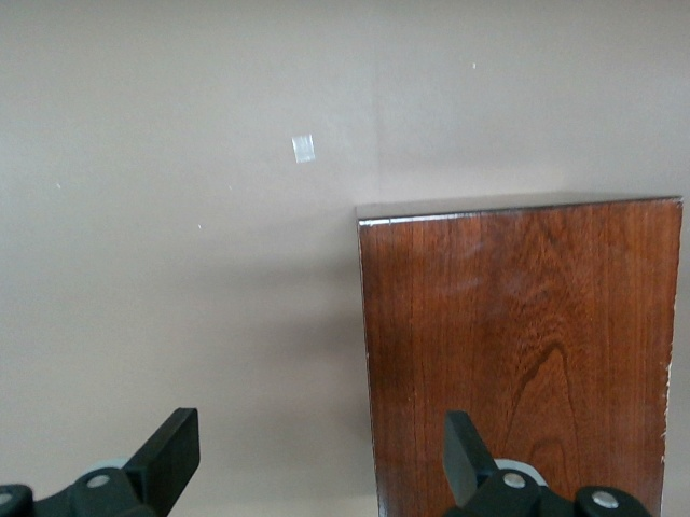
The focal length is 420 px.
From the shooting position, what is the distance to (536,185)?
0.527 m

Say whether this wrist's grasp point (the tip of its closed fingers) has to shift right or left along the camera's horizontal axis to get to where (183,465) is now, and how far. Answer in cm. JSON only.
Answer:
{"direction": "left", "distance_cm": 4.5}

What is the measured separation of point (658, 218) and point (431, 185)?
25.2 cm

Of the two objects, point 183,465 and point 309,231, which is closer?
point 183,465

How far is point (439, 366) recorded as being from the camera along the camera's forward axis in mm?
346

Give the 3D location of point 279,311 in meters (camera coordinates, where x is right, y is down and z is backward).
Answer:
(-0.091, 0.065, -0.555)

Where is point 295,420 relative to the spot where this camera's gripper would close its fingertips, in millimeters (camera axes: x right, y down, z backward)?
(-63, 158, -419)

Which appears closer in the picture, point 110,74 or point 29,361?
point 110,74

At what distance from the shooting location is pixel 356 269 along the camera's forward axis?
0.545m

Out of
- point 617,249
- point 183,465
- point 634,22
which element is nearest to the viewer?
point 183,465

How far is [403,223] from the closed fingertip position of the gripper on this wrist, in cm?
19.4

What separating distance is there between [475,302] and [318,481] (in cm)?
41.5

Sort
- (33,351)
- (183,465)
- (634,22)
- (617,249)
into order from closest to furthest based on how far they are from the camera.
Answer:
(183,465) → (617,249) → (634,22) → (33,351)

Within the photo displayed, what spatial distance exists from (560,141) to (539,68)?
0.301ft

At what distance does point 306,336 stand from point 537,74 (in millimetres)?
438

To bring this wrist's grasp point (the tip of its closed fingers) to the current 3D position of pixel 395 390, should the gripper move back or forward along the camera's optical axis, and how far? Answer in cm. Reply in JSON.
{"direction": "forward", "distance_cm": 18.5}

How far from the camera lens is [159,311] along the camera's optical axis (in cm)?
55.5

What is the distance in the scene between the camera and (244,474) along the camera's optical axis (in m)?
0.598

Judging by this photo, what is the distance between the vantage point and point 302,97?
0.506m

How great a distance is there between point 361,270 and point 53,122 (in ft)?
1.479

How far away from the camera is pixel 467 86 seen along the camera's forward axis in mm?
505

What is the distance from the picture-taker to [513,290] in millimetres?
336

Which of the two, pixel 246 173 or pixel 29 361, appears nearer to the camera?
pixel 246 173

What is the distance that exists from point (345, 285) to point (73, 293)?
0.361m

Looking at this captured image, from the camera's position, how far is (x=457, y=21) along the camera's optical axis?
492 mm

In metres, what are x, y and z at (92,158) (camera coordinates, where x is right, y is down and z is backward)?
(-0.320, -0.131, -0.518)

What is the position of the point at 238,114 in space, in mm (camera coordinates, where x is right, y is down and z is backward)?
(-134, -182, -509)
